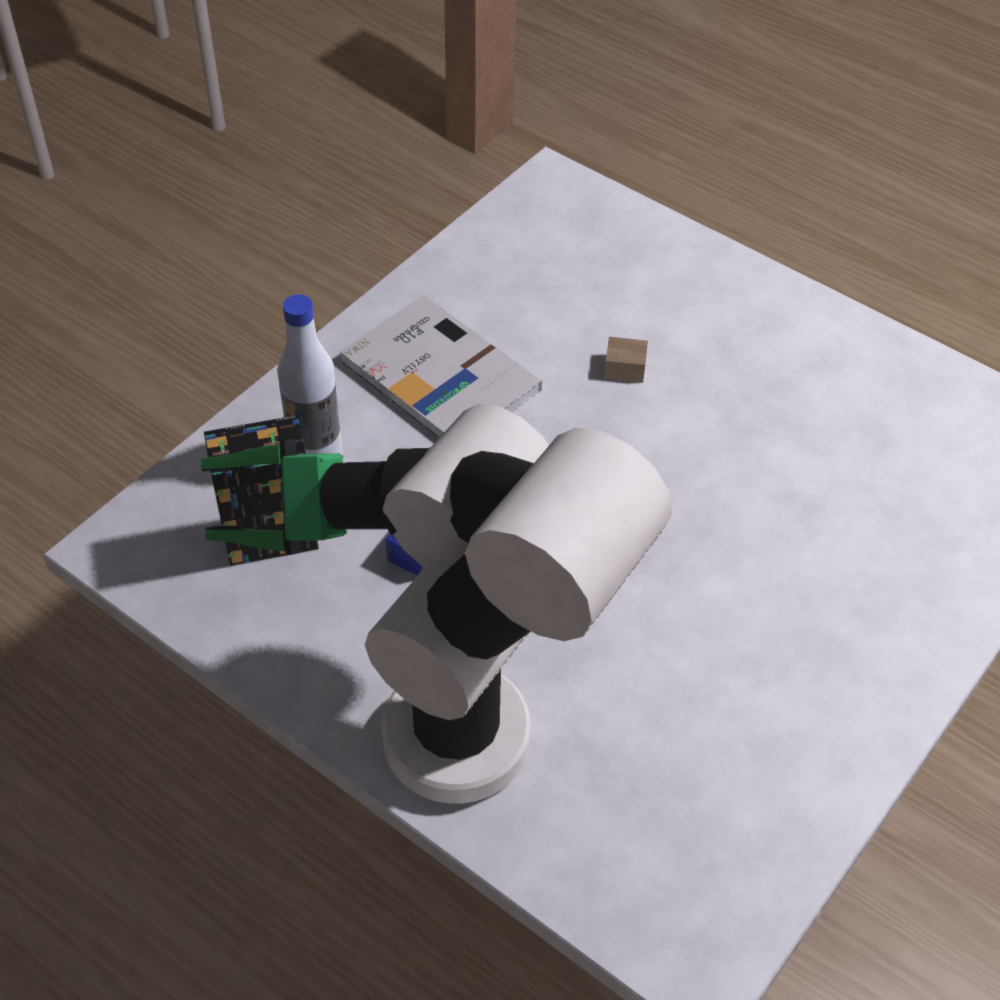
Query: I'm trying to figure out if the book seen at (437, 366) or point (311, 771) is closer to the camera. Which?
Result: the book seen at (437, 366)
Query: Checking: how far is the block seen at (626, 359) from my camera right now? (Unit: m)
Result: 1.78 m
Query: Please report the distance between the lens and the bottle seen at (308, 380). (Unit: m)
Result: 1.59 m
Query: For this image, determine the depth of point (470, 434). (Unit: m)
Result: 1.32 m
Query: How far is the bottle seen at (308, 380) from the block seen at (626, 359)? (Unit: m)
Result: 0.40 m
